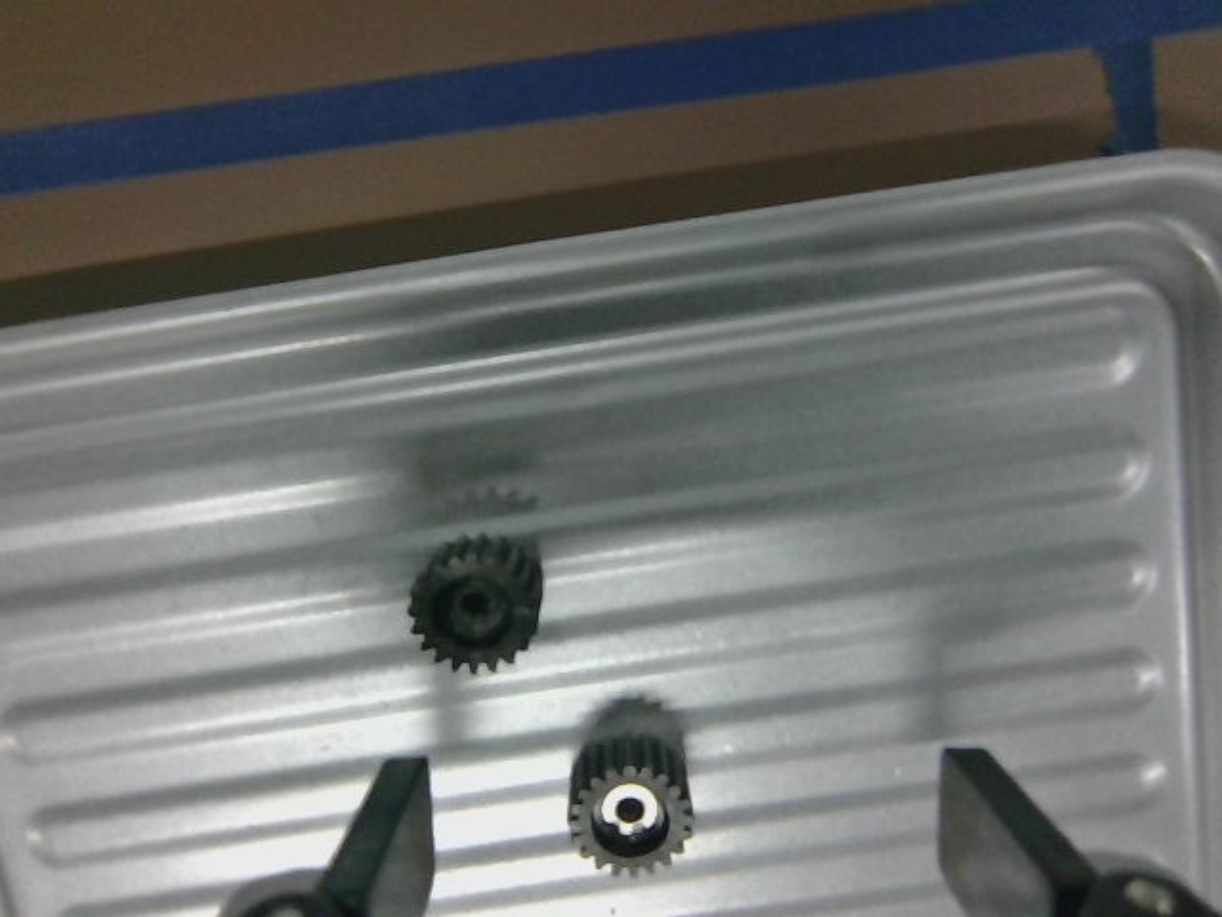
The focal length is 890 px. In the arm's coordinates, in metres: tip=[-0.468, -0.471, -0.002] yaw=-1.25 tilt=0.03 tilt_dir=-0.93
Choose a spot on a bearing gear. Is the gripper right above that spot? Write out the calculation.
Bearing gear: pixel (631, 812)
Spot straight below the gripper: (680, 778)
Gap right in the image ≈ -0.009 m
Gap up in the image ≈ -0.001 m
Image right, in the arm's axes = (cos(yaw), sin(yaw)) = (cos(-1.25), sin(-1.25)) = (0.315, -0.949)
Image up, in the arm's axes = (-sin(yaw), cos(yaw)) = (0.949, 0.315)
Move = gap right × image right + gap up × image up = -0.009 × (0.315, -0.949) + (-0.001) × (0.949, 0.315) = (-0.004, 0.008) m
Target = tip + move = (-0.468, -0.471) + (-0.004, 0.008) = (-0.472, -0.463) m
Distance to move = √((-0.004)² + 0.008²) = 0.009 m
Lined up (within 0.02 m)? 0.009 < 0.02, so yes
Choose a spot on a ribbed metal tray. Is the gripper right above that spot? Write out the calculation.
Ribbed metal tray: pixel (860, 383)
Spot straight below the gripper: (680, 778)
Gap right in the image ≈ 0.032 m
Gap up in the image ≈ 0.071 m
Image right, in the arm's axes = (cos(yaw), sin(yaw)) = (cos(-1.25), sin(-1.25)) = (0.315, -0.949)
Image up, in the arm's axes = (-sin(yaw), cos(yaw)) = (0.949, 0.315)
Move = gap right × image right + gap up × image up = 0.032 × (0.315, -0.949) + 0.071 × (0.949, 0.315) = (0.077, -0.008) m
Target = tip + move = (-0.468, -0.471) + (0.077, -0.008) = (-0.391, -0.479) m
Distance to move = √(0.077² + (-0.008)²) = 0.077 m
Lined up (within 0.02 m)? 0.077 ≥ 0.02, so no
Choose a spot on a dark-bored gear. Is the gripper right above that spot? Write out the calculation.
Dark-bored gear: pixel (474, 602)
Spot straight below the gripper: (680, 778)
Gap right in the image ≈ -0.033 m
Gap up in the image ≈ 0.036 m
Image right, in the arm's axes = (cos(yaw), sin(yaw)) = (cos(-1.25), sin(-1.25)) = (0.315, -0.949)
Image up, in the arm's axes = (-sin(yaw), cos(yaw)) = (0.949, 0.315)
Move = gap right × image right + gap up × image up = -0.033 × (0.315, -0.949) + 0.036 × (0.949, 0.315) = (0.024, 0.043) m
Target = tip + move = (-0.468, -0.471) + (0.024, 0.043) = (-0.444, -0.428) m
Distance to move = √(0.024² + 0.043²) = 0.049 m
Lined up (within 0.02 m)? 0.049 ≥ 0.02, so no
